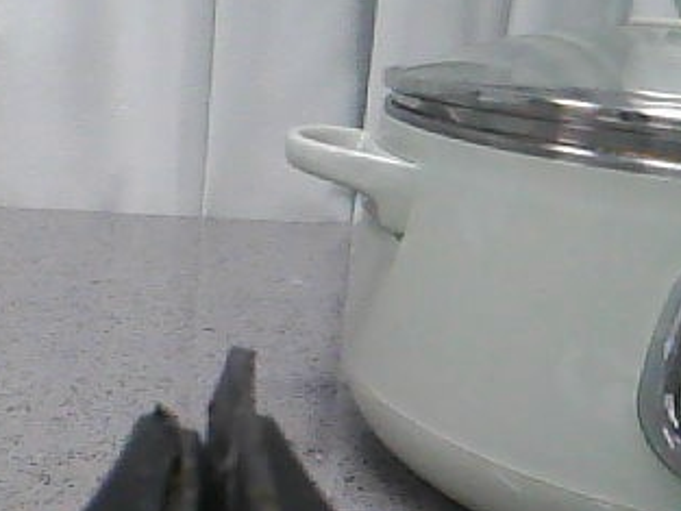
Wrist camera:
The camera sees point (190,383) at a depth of 46 centimetres.
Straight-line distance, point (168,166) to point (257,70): 10 centimetres.
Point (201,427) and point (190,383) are 5 centimetres apart.
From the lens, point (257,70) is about 76 centimetres away.
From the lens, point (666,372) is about 30 centimetres away.
